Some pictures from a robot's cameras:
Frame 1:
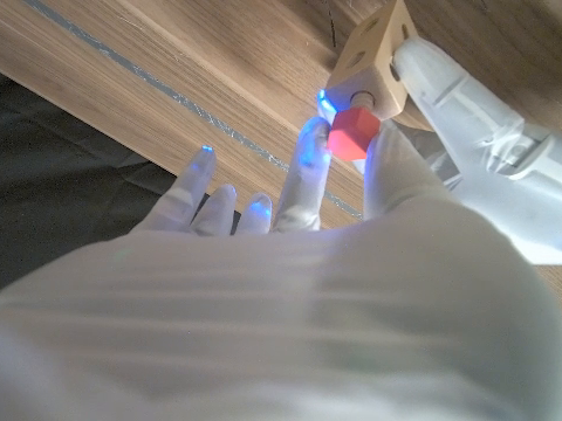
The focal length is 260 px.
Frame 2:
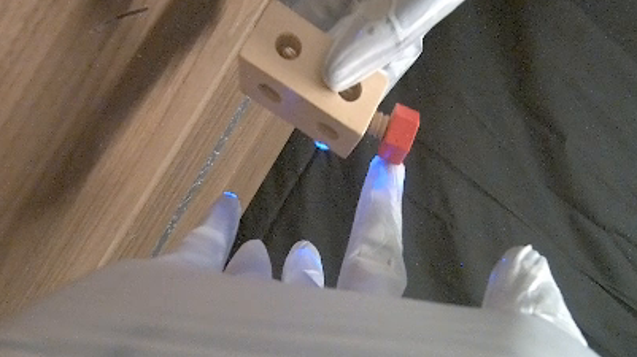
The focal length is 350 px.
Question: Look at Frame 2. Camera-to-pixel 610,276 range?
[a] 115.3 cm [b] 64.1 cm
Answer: [b]

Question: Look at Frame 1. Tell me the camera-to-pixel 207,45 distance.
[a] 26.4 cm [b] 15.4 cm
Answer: [a]

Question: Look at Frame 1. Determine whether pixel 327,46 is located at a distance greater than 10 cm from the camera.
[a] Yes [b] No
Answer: [a]

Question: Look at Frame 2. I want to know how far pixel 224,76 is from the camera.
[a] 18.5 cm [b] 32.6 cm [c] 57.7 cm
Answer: [b]

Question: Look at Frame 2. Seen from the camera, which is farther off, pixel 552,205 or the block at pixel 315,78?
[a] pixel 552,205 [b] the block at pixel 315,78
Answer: [a]

